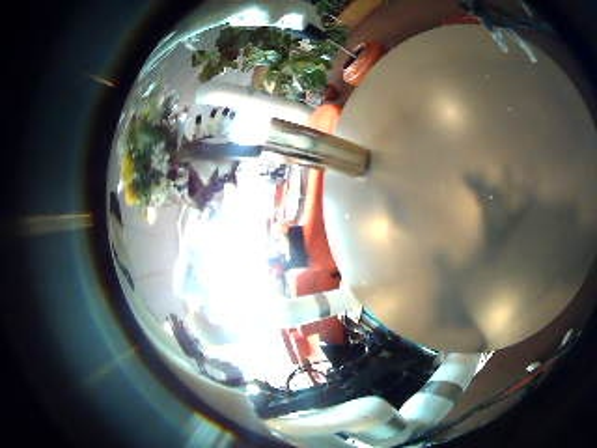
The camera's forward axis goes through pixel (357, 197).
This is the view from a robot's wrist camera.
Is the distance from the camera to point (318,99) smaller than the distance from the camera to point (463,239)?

No.

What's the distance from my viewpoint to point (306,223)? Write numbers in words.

One hundred thirteen centimetres.

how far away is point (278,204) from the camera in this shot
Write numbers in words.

Three hundred forty-three centimetres.

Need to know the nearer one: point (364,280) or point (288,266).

Point (364,280).

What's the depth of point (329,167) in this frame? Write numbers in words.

Thirty-five centimetres.

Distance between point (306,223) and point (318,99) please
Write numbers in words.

Three hundred sixty-two centimetres.

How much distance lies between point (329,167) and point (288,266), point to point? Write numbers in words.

One hundred two centimetres.

